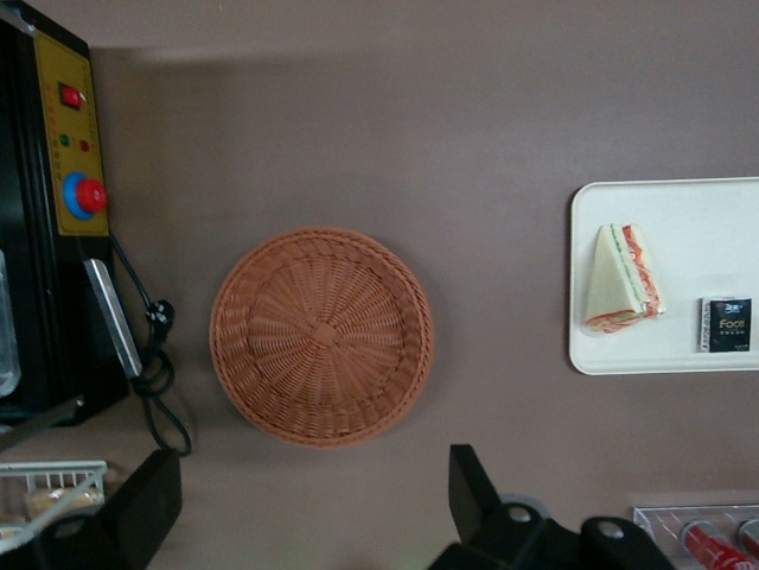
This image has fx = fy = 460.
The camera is 64.0 cm above the table.
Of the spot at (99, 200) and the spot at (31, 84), the spot at (31, 84) is higher.
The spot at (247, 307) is 1.9 cm above the table.
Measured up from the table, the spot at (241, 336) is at 2.1 cm.
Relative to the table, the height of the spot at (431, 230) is 0.0 cm.
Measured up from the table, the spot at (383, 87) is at 0.0 cm.
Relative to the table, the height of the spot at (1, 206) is 14.7 cm.
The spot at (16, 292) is 15.0 cm above the table.
